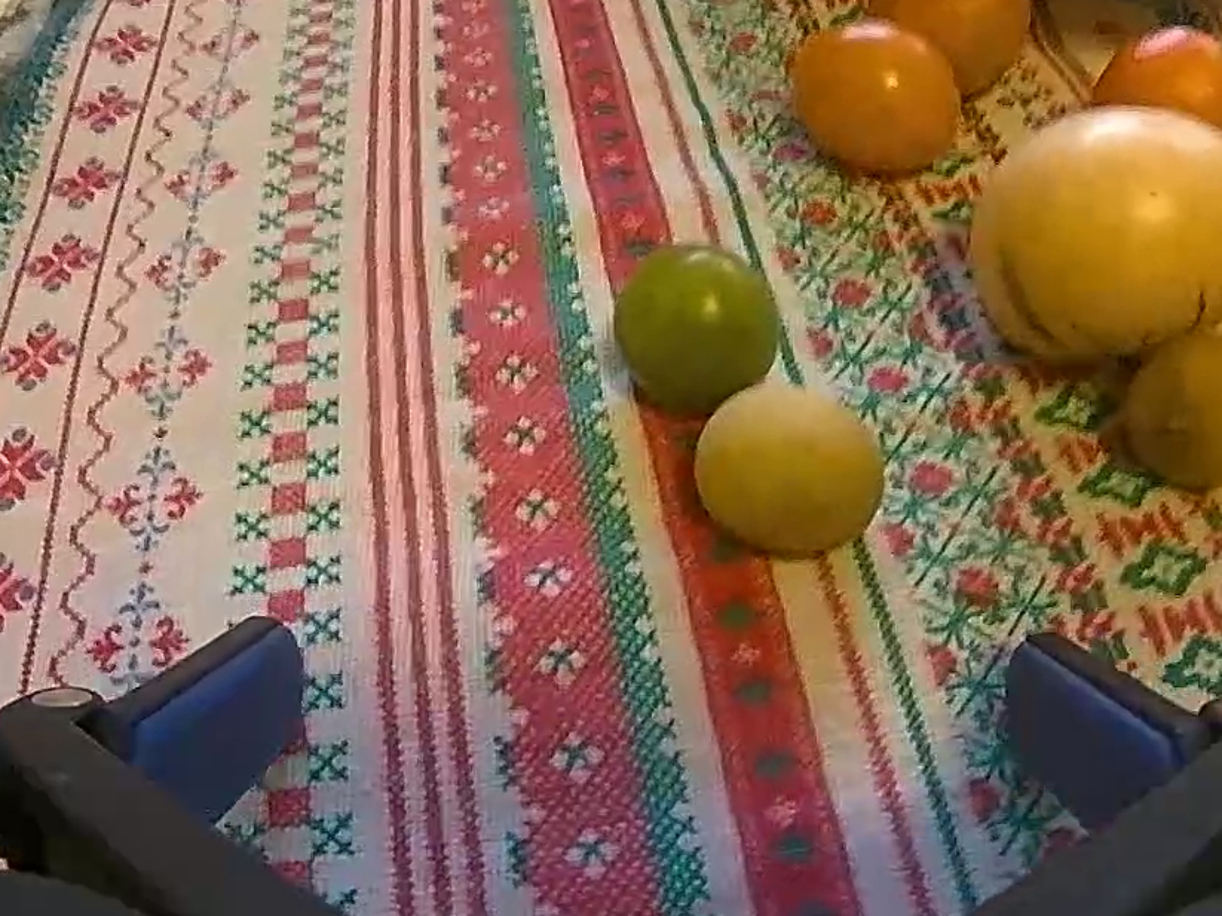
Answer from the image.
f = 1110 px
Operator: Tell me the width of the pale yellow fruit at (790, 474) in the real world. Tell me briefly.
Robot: I'd estimate 2.9 cm.
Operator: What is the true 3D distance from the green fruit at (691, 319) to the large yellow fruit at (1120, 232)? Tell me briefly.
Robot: roughly 7.1 cm
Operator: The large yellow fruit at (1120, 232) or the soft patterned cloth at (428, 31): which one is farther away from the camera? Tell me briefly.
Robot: That's the soft patterned cloth.
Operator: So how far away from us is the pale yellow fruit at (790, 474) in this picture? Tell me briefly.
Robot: 16.1 cm or so.
